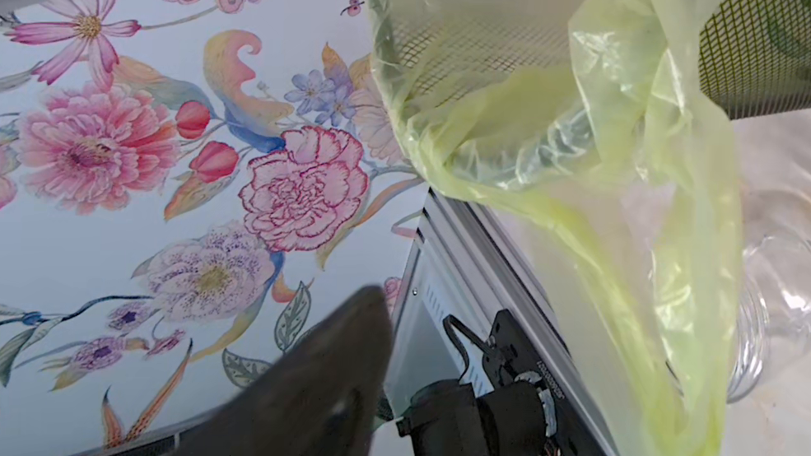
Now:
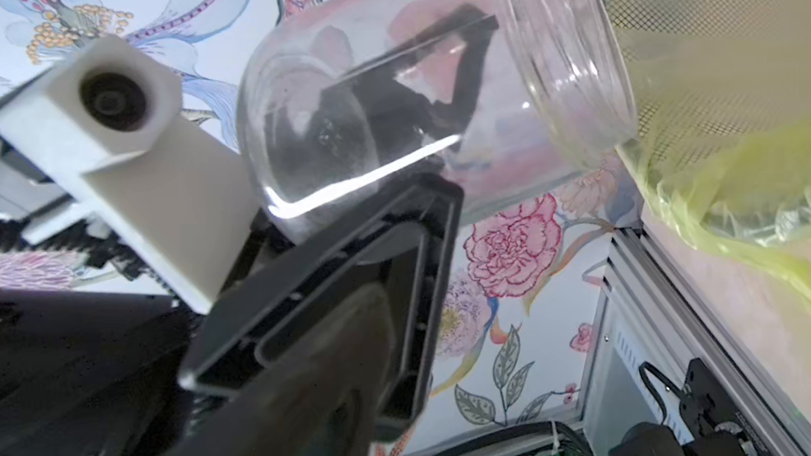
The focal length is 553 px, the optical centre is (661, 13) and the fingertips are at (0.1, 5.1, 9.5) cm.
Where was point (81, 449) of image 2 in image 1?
out of view
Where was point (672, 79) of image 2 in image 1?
[458, 6]
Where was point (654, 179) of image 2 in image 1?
[408, 114]
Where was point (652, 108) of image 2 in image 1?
[430, 36]
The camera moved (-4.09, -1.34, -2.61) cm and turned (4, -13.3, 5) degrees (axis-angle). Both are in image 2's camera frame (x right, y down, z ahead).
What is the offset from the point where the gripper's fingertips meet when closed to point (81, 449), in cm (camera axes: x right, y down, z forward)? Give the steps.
Match in image 1: out of view, so can't triangulate
Estimated depth ≈ 17.6 cm
Right of the camera ≈ -18.5 cm
Down from the camera ≈ 13.0 cm
From the fingertips = (right, down, depth) - fingertips = (-18.5, 13.0, 17.6) - (0.1, 5.1, 9.5) = (-18.6, 7.9, 8.1) cm
Between the fingers? no
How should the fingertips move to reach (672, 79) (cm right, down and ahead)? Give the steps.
Match in image 1: (458, 6)
Lens distortion: small
Corrected for the turn = (458, 6) rotated by (-4, 13.3, -5) degrees = (596, 55)
Disparity in x = 596 - 672 = -76 px
Pixels from centre = 596 - 661 = -65 px
Depth = (focal length × move right - pixels from centre × move ahead) / disparity = (553 × (-4.09) - (-65) × (-2.61)) / (-76) = (-2261.77 - 169.65) / (-76) = -2431.42 / (-76) = 32.0 cm
Right of the camera ≈ 0.6 cm
Down from the camera ≈ 3.6 cm
From the fingertips = (right, down, depth) - fingertips = (0.6, 3.6, 32.0) - (0.1, 5.1, 9.5) = (0.5, -1.5, 22.5) cm
Between the fingers? no
